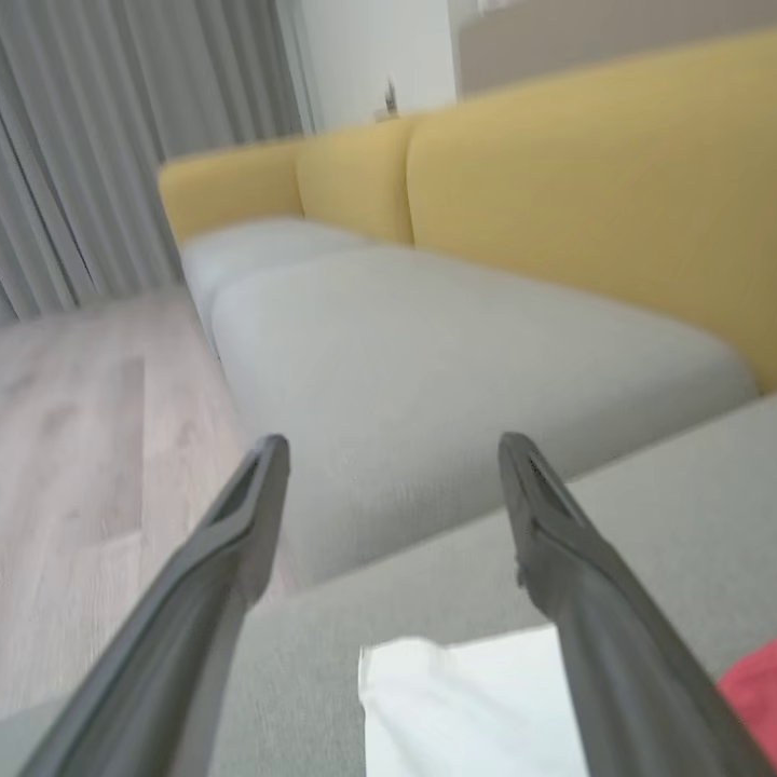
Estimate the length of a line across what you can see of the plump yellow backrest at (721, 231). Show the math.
Real span ≈ 43.2 cm
Opposite edges: (686, 47), (746, 357)
Span in pixels = √((746 - 686)² + (357 - 47)²) = 316 px
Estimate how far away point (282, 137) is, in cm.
320.1
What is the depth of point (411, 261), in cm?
114.6
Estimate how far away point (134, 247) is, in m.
3.086
